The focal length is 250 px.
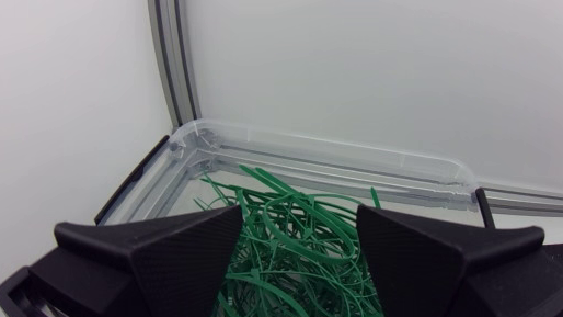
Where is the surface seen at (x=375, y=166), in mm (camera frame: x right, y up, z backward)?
(149, -13, -377)

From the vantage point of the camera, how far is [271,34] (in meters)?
0.305

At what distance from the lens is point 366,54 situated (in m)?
0.284

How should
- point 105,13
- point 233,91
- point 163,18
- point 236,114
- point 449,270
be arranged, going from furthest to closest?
1. point 236,114
2. point 233,91
3. point 163,18
4. point 105,13
5. point 449,270

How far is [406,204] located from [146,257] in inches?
15.80

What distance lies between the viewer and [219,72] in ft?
1.199

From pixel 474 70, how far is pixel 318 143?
261mm

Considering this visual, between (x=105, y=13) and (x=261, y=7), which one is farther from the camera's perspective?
(x=261, y=7)

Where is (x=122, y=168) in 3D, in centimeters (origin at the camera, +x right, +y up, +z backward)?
(-22.8, -1.7, -30.2)

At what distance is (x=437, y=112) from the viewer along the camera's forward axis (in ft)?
0.981

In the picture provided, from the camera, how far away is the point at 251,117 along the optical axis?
40.8cm

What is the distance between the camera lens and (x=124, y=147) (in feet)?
0.985

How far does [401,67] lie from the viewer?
0.279 m

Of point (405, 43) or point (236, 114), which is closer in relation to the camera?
point (405, 43)

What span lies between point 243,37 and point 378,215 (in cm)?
31.9

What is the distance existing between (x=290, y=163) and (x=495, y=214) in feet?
1.320

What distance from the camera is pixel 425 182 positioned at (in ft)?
1.190
